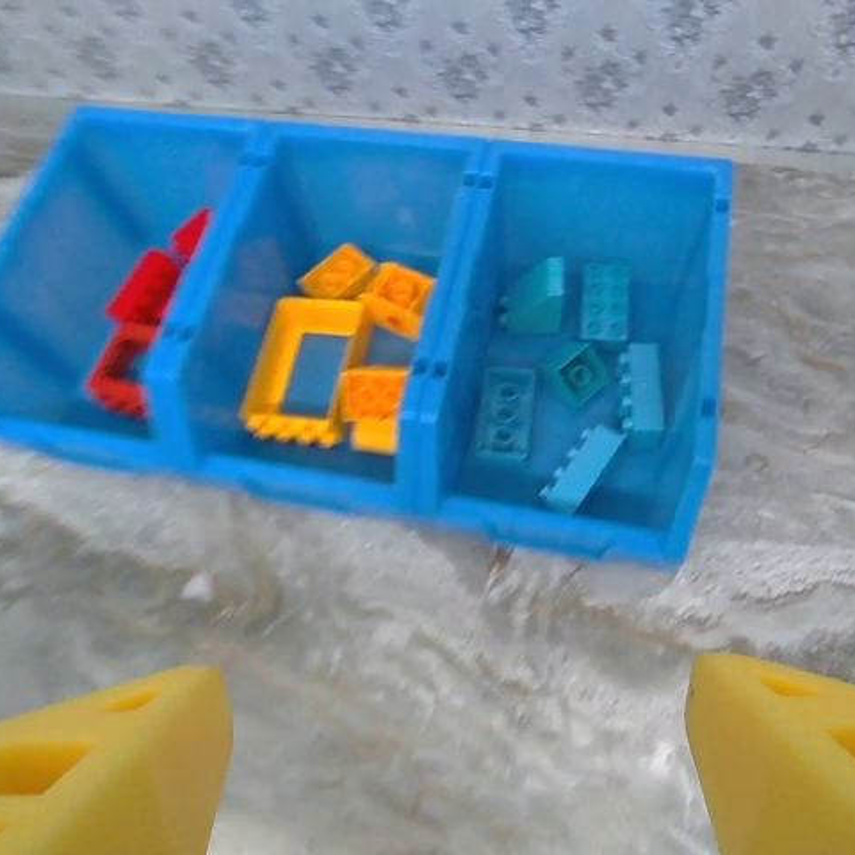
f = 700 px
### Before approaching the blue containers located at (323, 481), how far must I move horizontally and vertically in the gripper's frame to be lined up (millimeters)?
left by 76 / down by 136

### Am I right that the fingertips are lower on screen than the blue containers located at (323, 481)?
Yes

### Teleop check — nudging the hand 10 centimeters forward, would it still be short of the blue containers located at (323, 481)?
Yes

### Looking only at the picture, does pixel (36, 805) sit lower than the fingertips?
Yes

